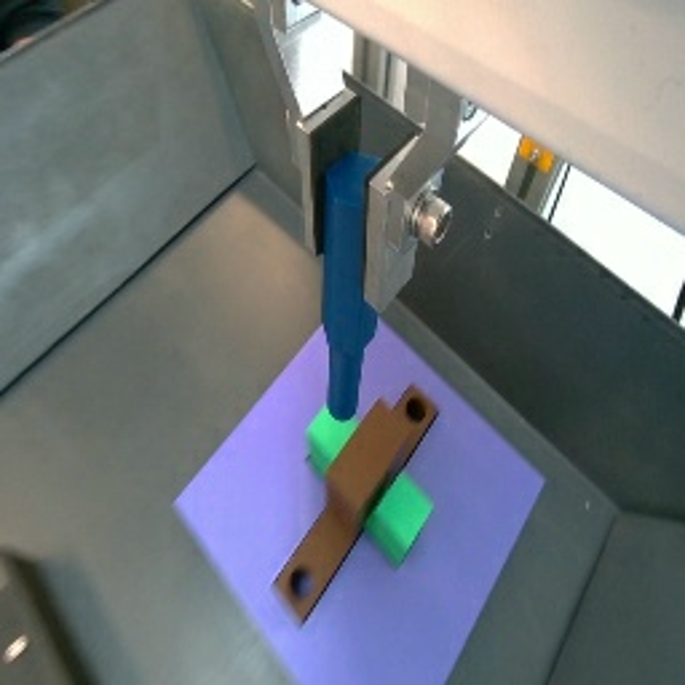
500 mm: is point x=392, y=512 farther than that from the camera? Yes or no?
no
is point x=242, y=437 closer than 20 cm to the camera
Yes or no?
no
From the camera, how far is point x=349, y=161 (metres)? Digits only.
0.140
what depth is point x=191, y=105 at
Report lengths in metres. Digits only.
0.541
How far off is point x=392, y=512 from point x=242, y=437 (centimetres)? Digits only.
15.1
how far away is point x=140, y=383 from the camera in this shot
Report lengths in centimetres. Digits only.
45.8
